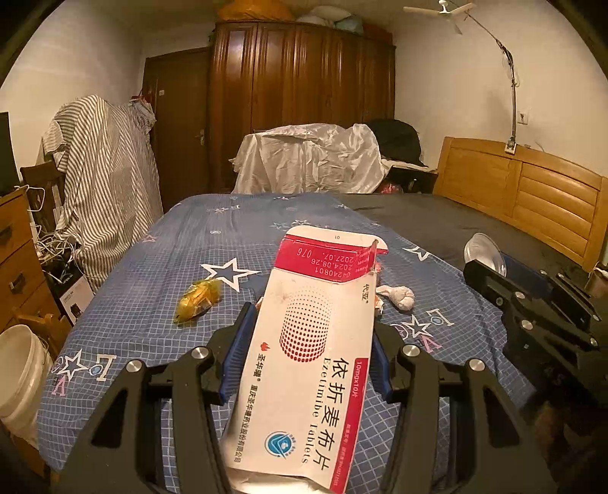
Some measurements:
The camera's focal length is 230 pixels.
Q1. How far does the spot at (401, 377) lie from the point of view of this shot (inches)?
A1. Looks like 2.7 in.

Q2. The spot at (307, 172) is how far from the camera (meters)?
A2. About 1.582 m from the camera.

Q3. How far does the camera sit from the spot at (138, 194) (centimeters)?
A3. 134.2 cm or so.

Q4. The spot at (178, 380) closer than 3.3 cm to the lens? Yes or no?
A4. No

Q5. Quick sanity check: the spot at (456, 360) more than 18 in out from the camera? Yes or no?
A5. No

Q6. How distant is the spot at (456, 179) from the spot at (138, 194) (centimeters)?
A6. I'd say 234.9 cm.

